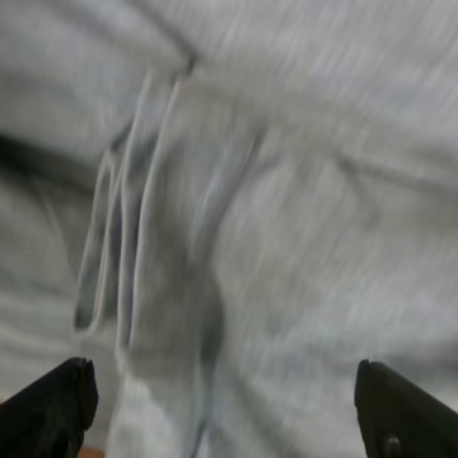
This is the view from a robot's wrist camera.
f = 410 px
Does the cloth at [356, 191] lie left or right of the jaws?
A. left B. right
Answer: B
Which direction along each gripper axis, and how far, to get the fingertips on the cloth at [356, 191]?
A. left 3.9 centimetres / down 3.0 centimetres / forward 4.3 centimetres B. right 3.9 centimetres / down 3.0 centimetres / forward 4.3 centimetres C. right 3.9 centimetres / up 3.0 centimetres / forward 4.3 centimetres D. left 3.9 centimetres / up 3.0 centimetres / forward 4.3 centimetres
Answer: C
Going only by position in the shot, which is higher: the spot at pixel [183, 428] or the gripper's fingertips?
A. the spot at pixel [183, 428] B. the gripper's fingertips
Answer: B
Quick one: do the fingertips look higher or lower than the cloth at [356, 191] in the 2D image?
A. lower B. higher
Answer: A
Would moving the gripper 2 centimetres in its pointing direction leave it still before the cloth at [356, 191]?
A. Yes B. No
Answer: A
